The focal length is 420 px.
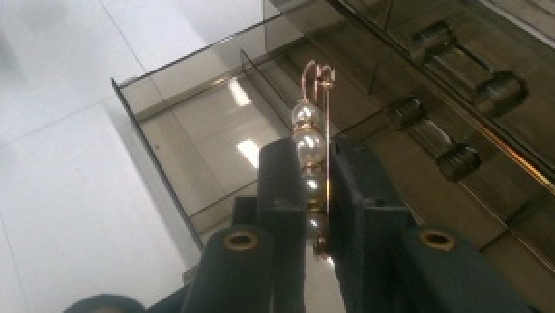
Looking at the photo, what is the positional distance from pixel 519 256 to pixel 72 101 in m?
0.22

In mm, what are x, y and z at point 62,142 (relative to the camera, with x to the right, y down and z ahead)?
(-109, -7, 212)

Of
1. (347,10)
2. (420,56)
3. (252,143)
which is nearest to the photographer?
(420,56)

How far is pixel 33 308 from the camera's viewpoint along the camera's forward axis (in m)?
0.17

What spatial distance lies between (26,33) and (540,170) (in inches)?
10.97

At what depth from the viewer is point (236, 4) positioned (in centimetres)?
26.8

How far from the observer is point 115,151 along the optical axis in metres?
0.21

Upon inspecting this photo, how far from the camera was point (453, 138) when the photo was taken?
0.14 meters

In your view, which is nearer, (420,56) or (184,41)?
(420,56)

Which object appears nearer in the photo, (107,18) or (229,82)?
(229,82)

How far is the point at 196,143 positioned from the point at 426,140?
0.366ft

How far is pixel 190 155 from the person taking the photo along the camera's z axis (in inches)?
8.11

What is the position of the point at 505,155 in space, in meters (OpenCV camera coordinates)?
(0.069, 0.000, 0.128)

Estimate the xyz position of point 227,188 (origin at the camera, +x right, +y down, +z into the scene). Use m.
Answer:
(-0.023, 0.015, 0.195)

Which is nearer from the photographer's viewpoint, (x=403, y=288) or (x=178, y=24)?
(x=403, y=288)

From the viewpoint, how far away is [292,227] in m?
0.08

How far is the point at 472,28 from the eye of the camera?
4.51 inches

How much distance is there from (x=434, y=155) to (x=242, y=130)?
0.10 m

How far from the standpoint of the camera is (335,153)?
0.312ft

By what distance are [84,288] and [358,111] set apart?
0.14 metres

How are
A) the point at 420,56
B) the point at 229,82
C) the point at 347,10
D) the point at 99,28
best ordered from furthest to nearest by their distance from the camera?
the point at 99,28
the point at 229,82
the point at 347,10
the point at 420,56

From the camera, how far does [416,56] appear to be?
0.12m

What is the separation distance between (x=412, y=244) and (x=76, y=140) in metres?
0.19
